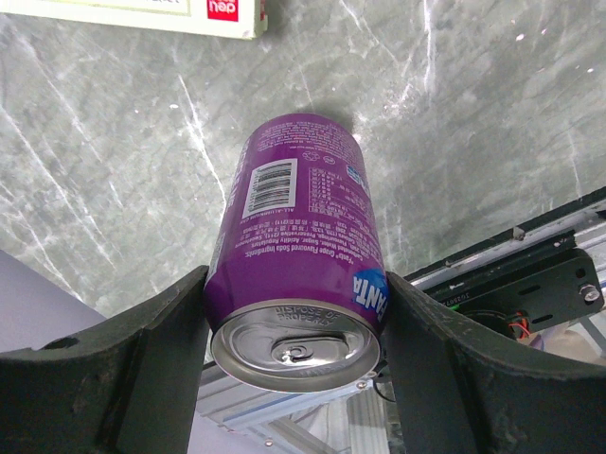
Is the spot at pixel (223, 427) nearer to the point the photo was taken from than the spot at pixel (94, 70)?
No

Between the spot at pixel (401, 323) and the spot at pixel (74, 108), which is nearer the lens?
The spot at pixel (401, 323)

Give me the depth of the spot at pixel (23, 20).
18.1 centimetres

How far away does the spot at pixel (301, 15) sit from the point where this was shot?
17.8 centimetres

distance camera the spot at pixel (107, 58)
19.0 centimetres

